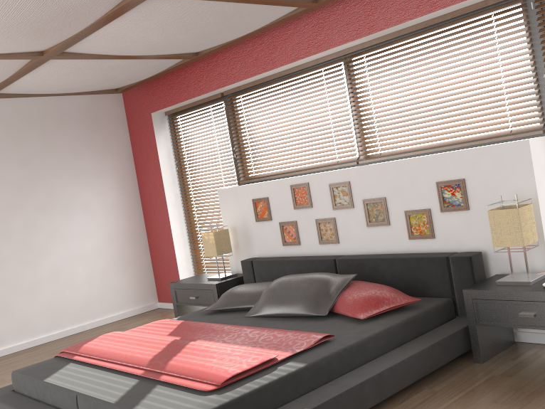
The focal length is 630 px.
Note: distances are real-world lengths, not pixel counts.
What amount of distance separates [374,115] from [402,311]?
5.42 feet

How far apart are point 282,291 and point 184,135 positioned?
9.46ft

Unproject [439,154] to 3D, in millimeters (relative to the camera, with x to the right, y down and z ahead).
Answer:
(1068, -320, 4109)

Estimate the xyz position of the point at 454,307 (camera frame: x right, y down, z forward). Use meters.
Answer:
(1.13, 0.64, 3.99)

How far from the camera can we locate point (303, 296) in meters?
4.07

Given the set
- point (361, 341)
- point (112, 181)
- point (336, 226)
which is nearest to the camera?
point (361, 341)

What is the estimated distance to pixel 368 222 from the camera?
4592mm

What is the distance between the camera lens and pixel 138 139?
680 cm

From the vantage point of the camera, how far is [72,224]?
638 centimetres

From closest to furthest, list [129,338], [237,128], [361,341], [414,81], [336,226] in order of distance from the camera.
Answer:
[361,341] < [129,338] < [414,81] < [336,226] < [237,128]

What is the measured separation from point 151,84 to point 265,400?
4.36 m

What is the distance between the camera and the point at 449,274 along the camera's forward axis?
3.98 meters

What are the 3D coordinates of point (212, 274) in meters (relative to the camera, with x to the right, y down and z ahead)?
(-0.57, 0.66, 5.92)

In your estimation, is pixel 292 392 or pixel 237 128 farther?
pixel 237 128

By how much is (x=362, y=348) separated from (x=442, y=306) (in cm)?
79

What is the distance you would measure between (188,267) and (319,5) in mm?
3326

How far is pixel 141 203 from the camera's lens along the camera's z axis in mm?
6957

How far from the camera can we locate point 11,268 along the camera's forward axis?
233 inches

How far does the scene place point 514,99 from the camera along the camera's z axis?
160 inches

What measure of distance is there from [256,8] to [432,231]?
189 cm

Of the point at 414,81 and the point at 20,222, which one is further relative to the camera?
the point at 20,222

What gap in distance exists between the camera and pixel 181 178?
6.66 metres

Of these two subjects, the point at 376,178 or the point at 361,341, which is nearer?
the point at 361,341
